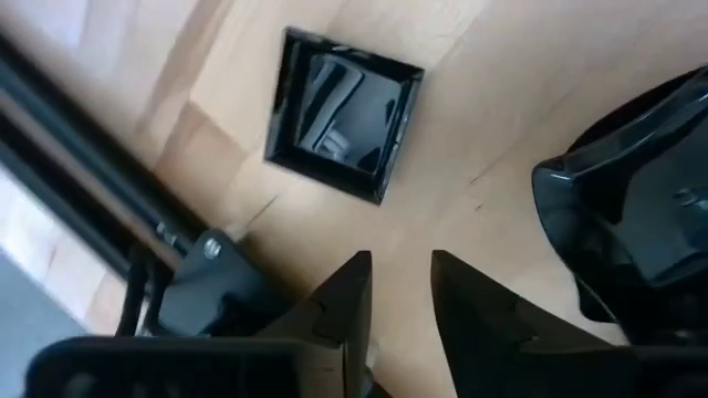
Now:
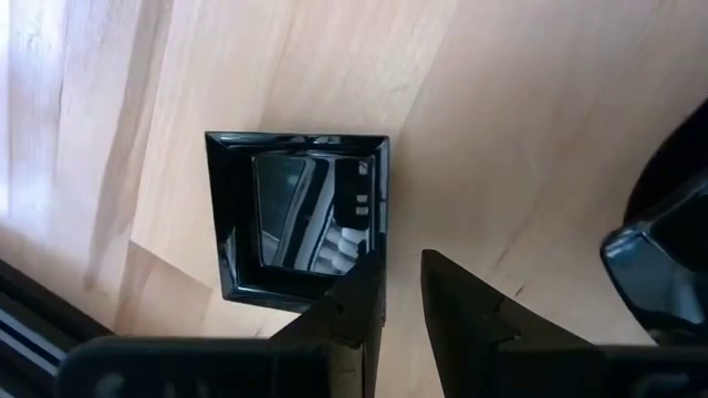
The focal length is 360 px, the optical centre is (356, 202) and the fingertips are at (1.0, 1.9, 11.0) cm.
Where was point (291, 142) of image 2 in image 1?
[347, 52]
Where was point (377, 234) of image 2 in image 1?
[393, 142]
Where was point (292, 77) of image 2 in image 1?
[363, 1]
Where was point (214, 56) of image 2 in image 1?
out of view
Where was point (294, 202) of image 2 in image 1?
[330, 100]
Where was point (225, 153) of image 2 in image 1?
[296, 46]
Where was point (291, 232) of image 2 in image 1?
[329, 123]
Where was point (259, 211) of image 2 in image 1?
[304, 99]
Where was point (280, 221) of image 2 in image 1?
[314, 111]
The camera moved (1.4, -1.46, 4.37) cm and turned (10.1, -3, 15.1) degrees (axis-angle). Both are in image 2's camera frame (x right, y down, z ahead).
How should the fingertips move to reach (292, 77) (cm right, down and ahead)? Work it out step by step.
Match in image 1: (363, 1)
Lens distortion: small
Corrected for the turn = (363, 1) rotated by (-10.1, 3, -15.1) degrees = (340, 79)
Shift in x = 340 − 292 = 48 px
Pixels from centre = 340 − 356 = -16 px
Depth = (focal length × move right − pixels from centre × move ahead) ÷ shift = (360 × 1.4 − (-16) × 4.37) ÷ 48 = (504 − (-69.92)) ÷ 48 = 573.92 ÷ 48 = 12.0 cm
Right of the camera = (x − centre x) × depth ÷ focal length = (292 − 356) × 12.0 ÷ 360 = -2.1 cm
Down from the camera = (y − centre y) × depth ÷ focal length = (77 − 202) × 12.0 ÷ 360 = -4.2 cm
Offset = (right, down, depth) − fingertips = (-2.1, -4.2, 12.0) − (1.0, 1.9, 11.0) = (-3.1, -6.1, 1.0) cm
Would closing now pinch that exact spot? no
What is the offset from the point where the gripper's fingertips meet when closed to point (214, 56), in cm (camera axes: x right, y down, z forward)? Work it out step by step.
Match in image 1: out of view, so can't triangulate
Estimated depth ≈ 13.0 cm
Right of the camera = (x − centre x) × depth ÷ focal length = (214 − 356) × 13.0 ÷ 360 = -5.1 cm
Down from the camera = (y − centre y) × depth ÷ focal length = (56 − 202) × 13.0 ÷ 360 = -5.3 cm
Offset = (right, down, depth) − fingertips = (-5.1, -5.3, 13.0) − (1.0, 1.9, 11.0) = (-6.1, -7.2, 2.0) cm
Would closing now pinch that exact spot? no
